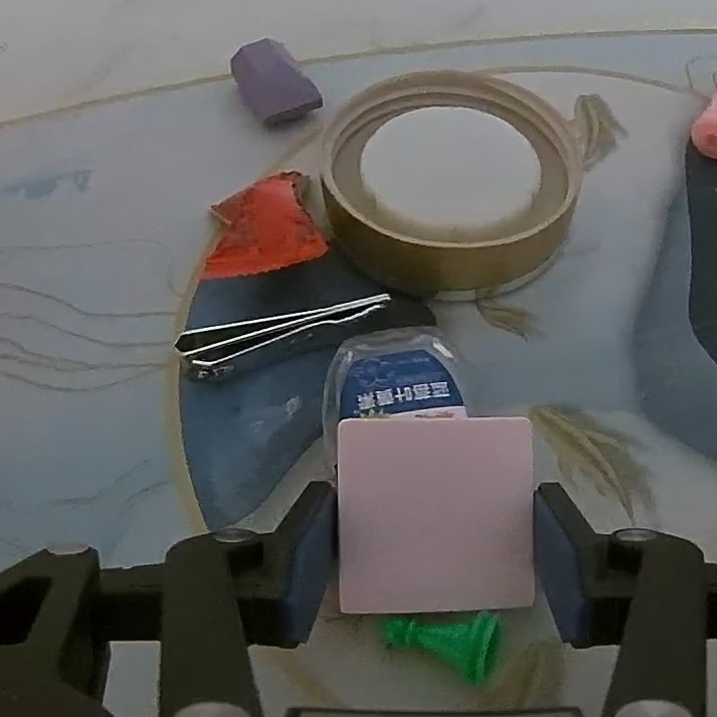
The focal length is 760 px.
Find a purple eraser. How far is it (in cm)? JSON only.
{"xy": [274, 83], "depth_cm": 24.7}
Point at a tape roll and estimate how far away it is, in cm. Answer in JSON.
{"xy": [453, 184], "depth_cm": 21.1}
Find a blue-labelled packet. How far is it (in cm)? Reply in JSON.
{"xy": [402, 390], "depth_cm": 17.3}
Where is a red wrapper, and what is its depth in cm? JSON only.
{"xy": [261, 229], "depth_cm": 19.6}
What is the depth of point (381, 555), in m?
0.146
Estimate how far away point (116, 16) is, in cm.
29.6
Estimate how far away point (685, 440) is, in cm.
18.7
